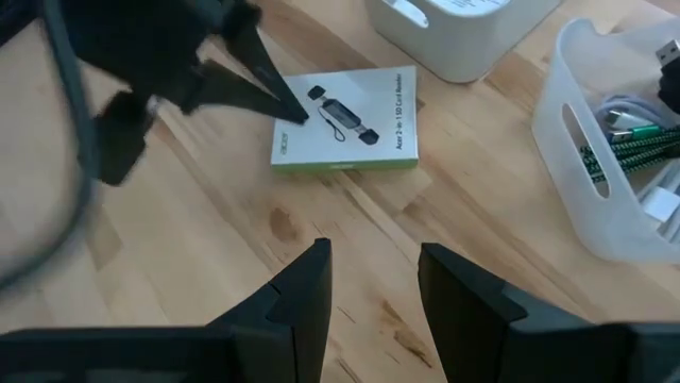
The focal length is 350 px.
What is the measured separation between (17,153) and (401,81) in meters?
0.412

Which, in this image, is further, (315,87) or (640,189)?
(315,87)

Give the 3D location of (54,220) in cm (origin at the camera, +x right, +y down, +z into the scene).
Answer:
(-28.0, 2.6, 32.9)

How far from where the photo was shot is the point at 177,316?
0.890ft

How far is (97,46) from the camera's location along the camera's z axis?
14.8 centimetres

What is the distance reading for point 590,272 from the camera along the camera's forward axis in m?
0.220

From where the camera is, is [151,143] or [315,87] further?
[151,143]

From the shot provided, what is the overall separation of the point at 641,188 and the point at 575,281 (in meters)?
0.076

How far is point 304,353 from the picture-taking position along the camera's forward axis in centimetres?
6.7

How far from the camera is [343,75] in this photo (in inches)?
11.50

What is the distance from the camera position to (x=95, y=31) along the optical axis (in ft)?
0.474

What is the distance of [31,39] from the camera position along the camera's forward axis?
0.426 metres

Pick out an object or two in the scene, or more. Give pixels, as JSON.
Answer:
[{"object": "green braided cable", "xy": [629, 144]}]

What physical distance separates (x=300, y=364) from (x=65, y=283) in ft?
1.125

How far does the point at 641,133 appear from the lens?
0.210m

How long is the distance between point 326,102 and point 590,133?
0.607ft

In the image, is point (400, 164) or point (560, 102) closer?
point (560, 102)

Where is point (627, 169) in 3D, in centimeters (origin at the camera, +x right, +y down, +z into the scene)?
(17.4, -1.5, 21.1)
